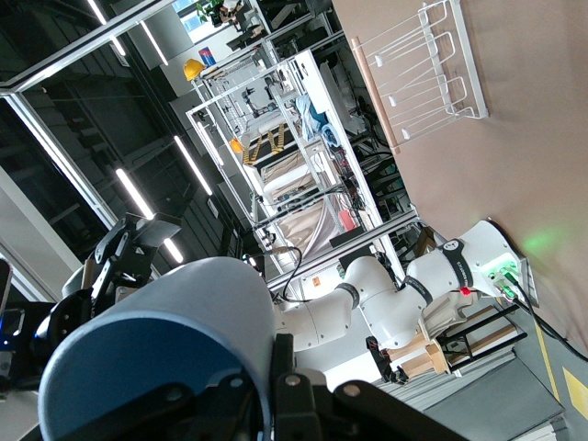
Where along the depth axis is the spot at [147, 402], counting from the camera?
around 4.1 in
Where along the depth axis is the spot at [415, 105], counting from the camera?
around 38.8 in
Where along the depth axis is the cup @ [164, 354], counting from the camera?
around 7.2 in
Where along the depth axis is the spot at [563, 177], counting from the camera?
around 23.0 in
